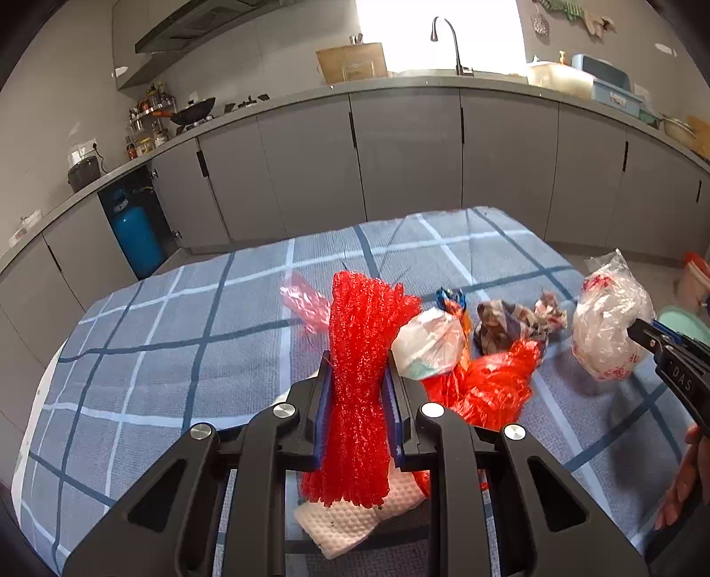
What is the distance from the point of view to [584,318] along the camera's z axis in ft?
0.504

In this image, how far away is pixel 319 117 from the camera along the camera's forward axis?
0.945m

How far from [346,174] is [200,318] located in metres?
0.964

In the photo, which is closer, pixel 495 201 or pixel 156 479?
pixel 156 479

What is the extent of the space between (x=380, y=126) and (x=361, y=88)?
0.582 ft

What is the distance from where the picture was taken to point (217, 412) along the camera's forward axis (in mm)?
202

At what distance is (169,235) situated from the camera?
1.514m

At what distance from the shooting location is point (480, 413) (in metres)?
0.133

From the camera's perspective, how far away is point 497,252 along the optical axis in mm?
329

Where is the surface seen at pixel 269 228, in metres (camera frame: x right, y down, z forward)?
(-0.447, -0.329, 1.354)

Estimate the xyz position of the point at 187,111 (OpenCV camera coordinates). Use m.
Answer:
(-0.987, -1.062, 1.124)

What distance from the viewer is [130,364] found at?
253mm

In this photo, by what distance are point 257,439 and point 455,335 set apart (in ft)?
0.487

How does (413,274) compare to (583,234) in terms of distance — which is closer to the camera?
(413,274)

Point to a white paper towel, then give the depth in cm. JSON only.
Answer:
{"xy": [350, 517], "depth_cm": 11.8}

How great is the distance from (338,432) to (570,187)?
51.51 inches

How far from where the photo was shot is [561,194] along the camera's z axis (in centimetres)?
89.1

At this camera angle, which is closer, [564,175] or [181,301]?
[181,301]

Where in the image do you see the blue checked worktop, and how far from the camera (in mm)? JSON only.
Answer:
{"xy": [177, 355], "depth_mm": 262}
